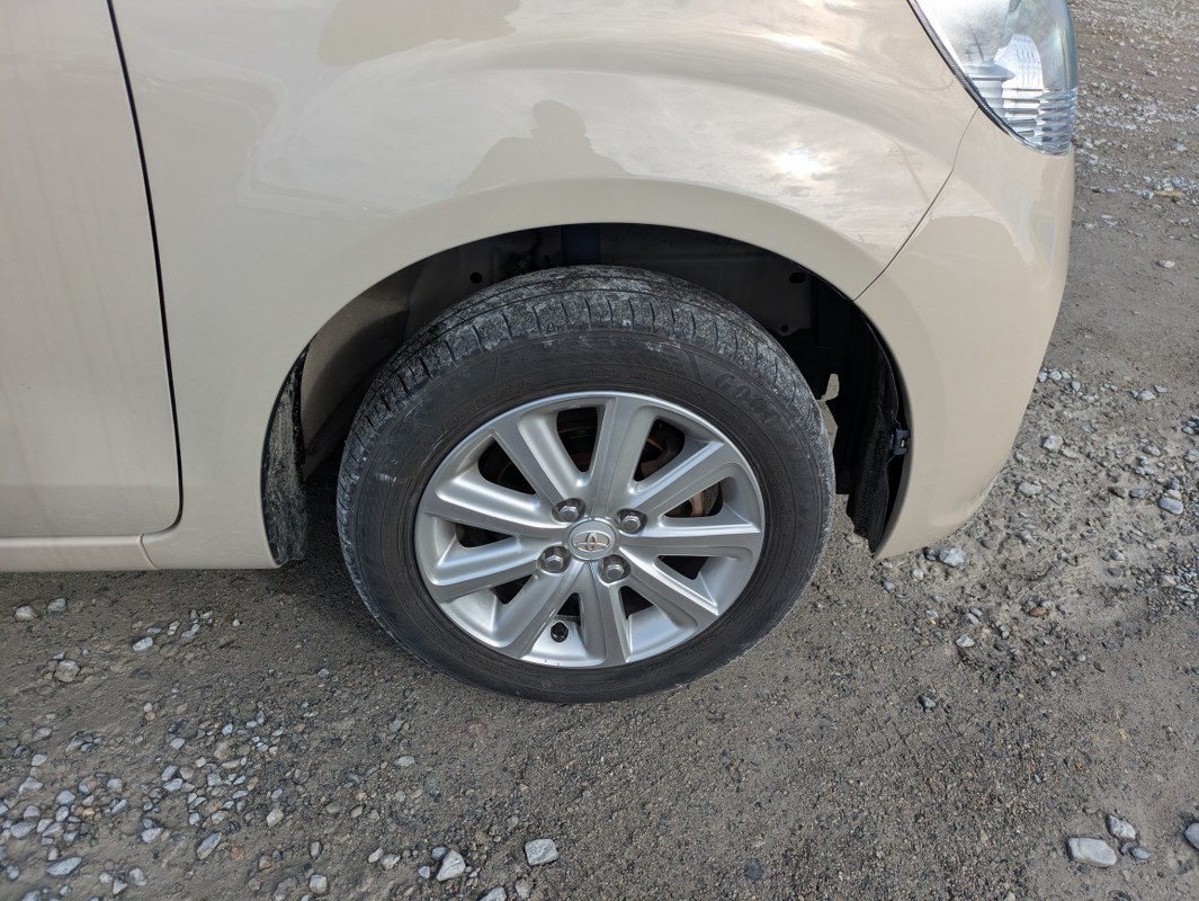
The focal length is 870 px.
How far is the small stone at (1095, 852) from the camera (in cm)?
96.0
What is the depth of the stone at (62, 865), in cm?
92.1
